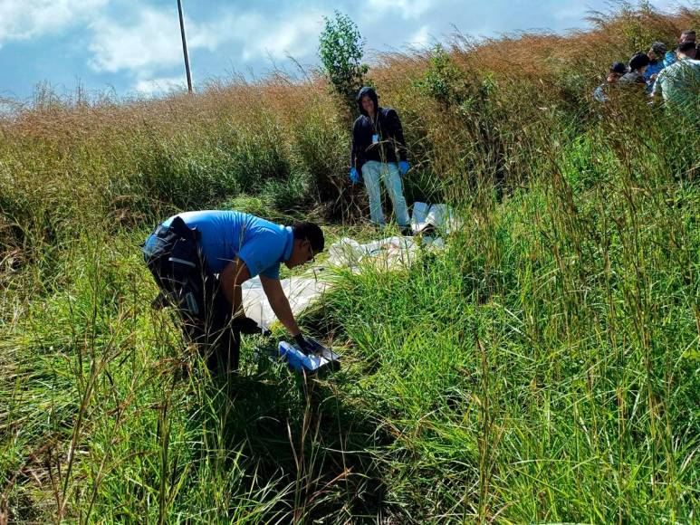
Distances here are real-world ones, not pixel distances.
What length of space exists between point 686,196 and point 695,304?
1.63m

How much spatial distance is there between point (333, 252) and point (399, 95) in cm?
420

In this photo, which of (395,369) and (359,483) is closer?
(359,483)

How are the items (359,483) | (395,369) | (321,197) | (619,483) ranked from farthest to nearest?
(321,197), (395,369), (359,483), (619,483)

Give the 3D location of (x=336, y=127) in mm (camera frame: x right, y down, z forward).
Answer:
(-200, -1998, 7395)

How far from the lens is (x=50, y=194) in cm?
511

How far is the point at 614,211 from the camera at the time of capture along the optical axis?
7.48ft

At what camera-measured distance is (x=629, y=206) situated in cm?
220

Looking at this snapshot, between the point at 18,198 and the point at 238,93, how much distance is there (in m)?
5.42

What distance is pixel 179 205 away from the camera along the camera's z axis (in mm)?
6852

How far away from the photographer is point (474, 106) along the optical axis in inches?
256

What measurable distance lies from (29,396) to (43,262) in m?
1.91

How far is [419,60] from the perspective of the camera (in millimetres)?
9492

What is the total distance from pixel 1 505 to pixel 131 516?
615 millimetres

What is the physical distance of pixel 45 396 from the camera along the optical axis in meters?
2.66

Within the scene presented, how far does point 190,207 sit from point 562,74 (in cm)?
636

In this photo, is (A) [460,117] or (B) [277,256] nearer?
(B) [277,256]

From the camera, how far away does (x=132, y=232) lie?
4.96 metres

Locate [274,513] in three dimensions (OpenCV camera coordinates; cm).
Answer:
(-30, 100, 199)

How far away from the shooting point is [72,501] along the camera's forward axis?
170cm

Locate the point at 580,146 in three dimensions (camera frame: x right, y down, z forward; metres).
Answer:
(1.91, -0.97, 4.16)

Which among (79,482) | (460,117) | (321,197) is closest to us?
(79,482)

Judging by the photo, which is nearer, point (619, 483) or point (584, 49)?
point (619, 483)
